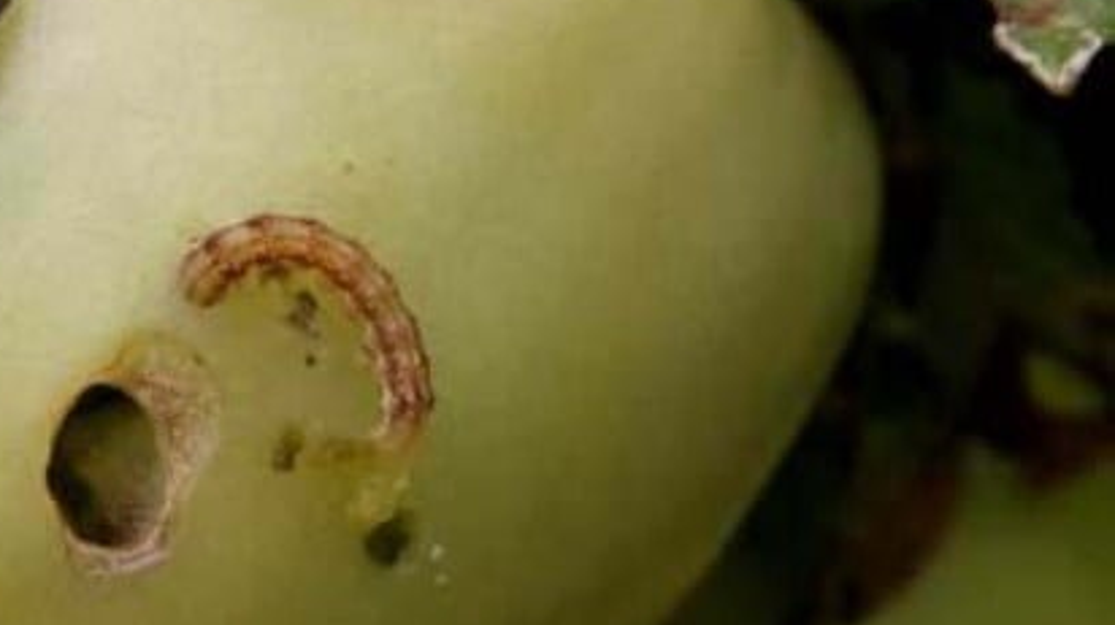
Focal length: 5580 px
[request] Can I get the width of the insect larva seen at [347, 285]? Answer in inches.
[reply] 0.1in
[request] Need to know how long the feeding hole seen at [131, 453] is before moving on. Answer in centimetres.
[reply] 1.3cm
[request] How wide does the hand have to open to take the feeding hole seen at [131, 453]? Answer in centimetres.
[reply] 0.8cm
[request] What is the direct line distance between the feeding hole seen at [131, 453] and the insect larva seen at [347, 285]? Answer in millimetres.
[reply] 15mm
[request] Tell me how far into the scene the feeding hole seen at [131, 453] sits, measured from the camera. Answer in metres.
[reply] 0.288m
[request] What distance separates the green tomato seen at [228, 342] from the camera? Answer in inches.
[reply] 11.2in
